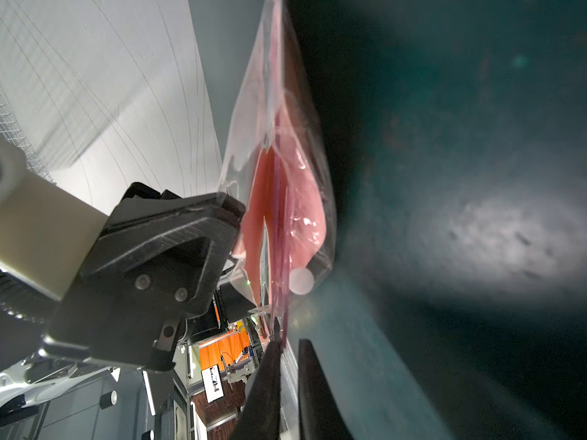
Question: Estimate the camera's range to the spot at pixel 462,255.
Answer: about 57 mm

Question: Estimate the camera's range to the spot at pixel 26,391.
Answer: about 311 mm

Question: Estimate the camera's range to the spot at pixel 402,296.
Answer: about 79 mm

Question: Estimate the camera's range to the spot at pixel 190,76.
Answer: about 509 mm

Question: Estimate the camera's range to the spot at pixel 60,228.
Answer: about 127 mm

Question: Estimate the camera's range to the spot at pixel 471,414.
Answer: about 66 mm

